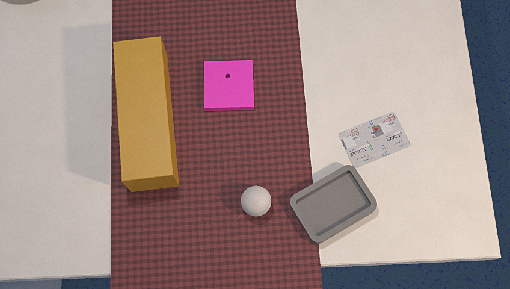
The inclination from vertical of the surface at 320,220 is 90°.
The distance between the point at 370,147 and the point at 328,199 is 3.8 in.
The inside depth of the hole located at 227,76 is 0.4 in.
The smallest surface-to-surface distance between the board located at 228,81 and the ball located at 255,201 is 4.5 in.
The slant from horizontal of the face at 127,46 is 0°.
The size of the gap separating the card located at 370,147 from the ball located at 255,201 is 4.9 in.
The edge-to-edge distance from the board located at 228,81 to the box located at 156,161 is 1.8 in.
